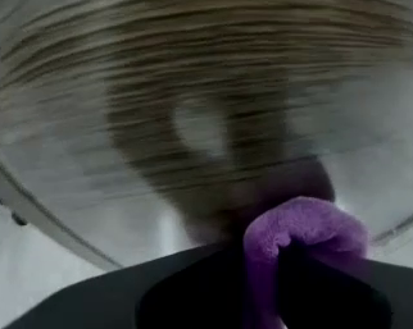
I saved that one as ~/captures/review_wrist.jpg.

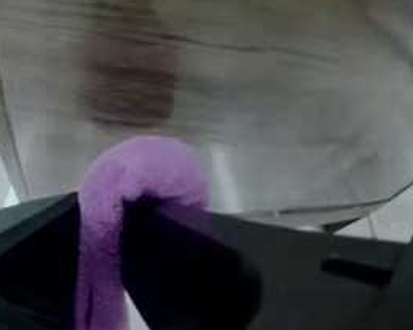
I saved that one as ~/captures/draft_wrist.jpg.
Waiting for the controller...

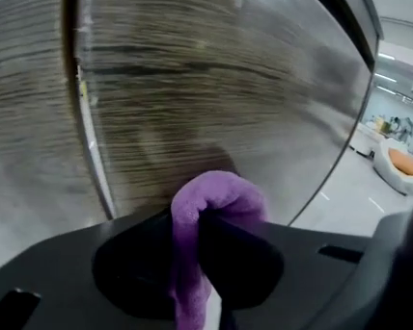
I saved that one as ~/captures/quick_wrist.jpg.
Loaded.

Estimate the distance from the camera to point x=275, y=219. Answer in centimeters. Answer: Around 25.5 cm.
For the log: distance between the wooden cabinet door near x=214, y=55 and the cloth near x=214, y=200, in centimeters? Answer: Around 8.5 cm.
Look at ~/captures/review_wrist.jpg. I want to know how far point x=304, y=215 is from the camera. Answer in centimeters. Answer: Around 8.5 cm.
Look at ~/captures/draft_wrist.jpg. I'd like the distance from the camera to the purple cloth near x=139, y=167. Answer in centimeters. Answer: Around 9.8 cm.
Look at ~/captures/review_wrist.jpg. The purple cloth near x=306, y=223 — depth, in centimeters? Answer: Around 8.4 cm.
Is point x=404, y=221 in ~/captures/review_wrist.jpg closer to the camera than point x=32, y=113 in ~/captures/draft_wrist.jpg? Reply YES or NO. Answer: NO.
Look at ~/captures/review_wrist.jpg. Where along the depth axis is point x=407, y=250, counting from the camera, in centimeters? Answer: Around 36.2 cm.
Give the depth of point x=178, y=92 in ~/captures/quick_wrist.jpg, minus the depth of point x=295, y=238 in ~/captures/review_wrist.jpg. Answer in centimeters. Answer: -2.8 cm.
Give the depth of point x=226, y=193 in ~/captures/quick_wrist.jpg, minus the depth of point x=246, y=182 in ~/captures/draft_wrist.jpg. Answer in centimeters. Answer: -19.4 cm.
